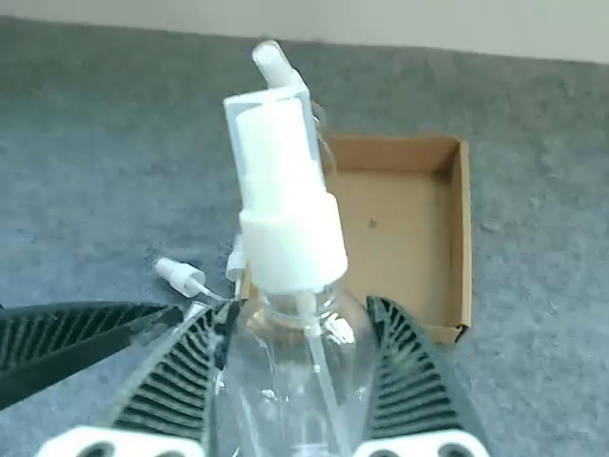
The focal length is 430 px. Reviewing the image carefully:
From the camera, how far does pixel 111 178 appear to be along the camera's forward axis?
1.396 ft

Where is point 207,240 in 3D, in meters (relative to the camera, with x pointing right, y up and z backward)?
(-0.094, -0.010, -0.374)

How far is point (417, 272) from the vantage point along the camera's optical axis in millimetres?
331

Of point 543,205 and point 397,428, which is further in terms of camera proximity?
point 543,205

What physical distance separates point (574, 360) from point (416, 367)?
25.5 centimetres

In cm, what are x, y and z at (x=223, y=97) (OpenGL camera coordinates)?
(-9.9, 14.1, -46.0)

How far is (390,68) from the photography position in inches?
17.60

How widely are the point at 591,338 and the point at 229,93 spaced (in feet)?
1.292

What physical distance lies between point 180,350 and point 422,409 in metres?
0.052

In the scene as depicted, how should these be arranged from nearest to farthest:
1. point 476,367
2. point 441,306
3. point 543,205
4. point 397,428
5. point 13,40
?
1. point 397,428
2. point 476,367
3. point 441,306
4. point 543,205
5. point 13,40

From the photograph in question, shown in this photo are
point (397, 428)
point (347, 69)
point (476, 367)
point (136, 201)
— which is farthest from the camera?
point (347, 69)

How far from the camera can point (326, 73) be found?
1.497ft

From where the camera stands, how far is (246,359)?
0.334 ft

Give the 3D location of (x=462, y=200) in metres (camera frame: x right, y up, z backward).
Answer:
(0.108, 0.021, -0.313)

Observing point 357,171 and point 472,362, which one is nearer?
point 472,362

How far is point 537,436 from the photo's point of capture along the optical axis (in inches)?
10.56

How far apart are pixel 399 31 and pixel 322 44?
0.086 metres

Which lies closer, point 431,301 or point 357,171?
point 431,301

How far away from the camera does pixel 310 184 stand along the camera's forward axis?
8.8 cm

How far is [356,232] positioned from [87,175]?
11.01 inches

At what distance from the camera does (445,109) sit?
40.9 cm

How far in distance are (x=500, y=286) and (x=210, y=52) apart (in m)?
0.400

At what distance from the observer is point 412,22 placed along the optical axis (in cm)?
43.5
